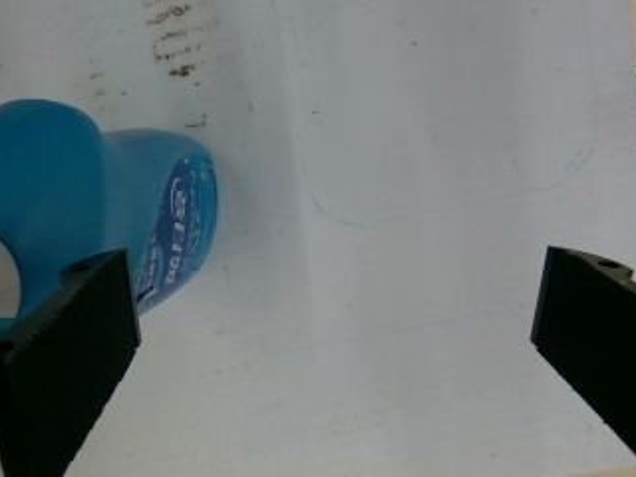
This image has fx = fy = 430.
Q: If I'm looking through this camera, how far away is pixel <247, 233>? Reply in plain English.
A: Measured from the camera, pixel <247, 233> is 10.8 inches away.
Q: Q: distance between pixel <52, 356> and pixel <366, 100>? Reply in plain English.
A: The real-world distance between pixel <52, 356> and pixel <366, 100> is approximately 9.3 inches.
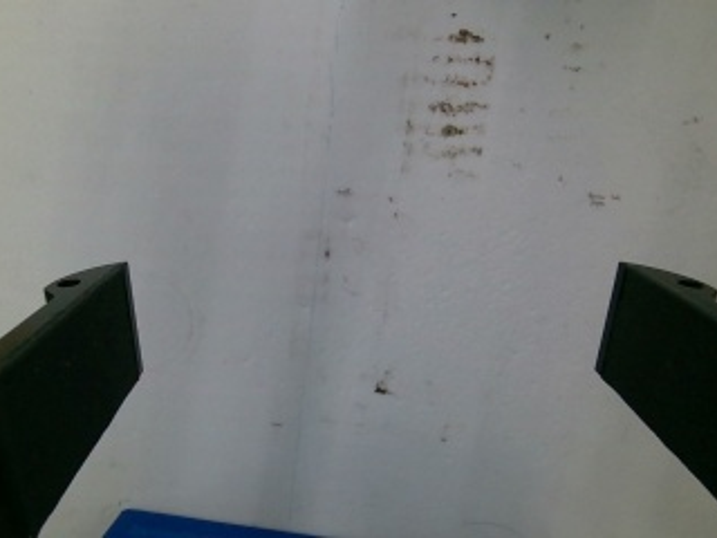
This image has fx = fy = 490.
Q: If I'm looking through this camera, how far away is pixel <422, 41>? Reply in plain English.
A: Measured from the camera, pixel <422, 41> is 9.4 inches away.
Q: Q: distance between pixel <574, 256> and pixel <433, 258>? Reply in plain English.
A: The real-world distance between pixel <574, 256> and pixel <433, 258> is approximately 2.8 inches.
